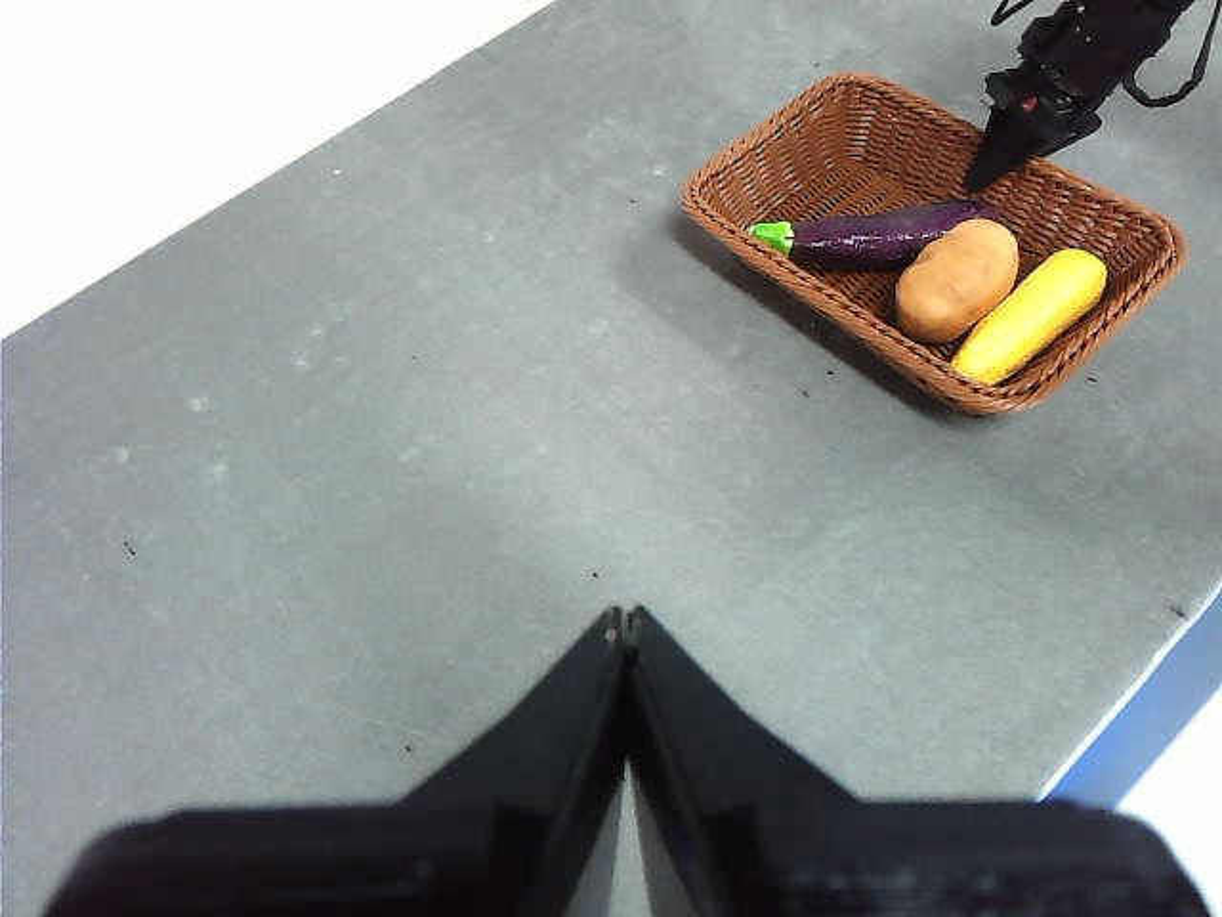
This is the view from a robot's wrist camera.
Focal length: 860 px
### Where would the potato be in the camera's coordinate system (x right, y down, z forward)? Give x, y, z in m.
(0.210, -0.116, 0.546)

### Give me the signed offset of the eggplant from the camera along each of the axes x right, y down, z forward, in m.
(0.175, -0.151, 0.596)

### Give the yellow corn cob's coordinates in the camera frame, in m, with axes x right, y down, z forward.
(0.272, -0.108, 0.544)

